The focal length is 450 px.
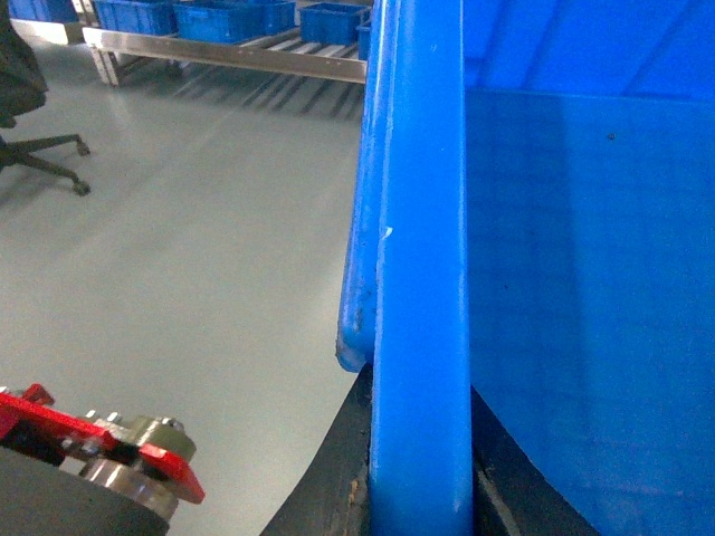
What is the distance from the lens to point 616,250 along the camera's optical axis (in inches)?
10.10

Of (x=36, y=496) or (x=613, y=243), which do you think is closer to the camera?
(x=613, y=243)

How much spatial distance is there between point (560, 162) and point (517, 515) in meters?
0.254

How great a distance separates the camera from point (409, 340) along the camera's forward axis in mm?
74

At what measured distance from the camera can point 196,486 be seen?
39.7 cm

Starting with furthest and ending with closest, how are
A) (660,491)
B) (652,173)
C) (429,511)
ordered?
(652,173) → (660,491) → (429,511)

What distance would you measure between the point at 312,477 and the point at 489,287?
0.646 feet

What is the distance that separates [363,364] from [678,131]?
11.75 inches

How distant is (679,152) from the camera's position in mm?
279

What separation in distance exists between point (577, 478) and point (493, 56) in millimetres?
239

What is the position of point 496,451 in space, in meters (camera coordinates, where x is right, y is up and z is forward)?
(0.021, -0.028, 0.072)

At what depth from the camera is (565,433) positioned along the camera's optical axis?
221 millimetres

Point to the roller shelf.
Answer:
(234, 50)

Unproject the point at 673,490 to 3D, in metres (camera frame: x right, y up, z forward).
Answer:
(0.144, -0.101, 0.213)

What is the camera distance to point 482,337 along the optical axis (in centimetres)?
23.9

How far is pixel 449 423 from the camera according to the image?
0.070 meters

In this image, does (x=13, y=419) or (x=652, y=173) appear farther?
(x=13, y=419)

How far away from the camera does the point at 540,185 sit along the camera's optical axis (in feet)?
0.881
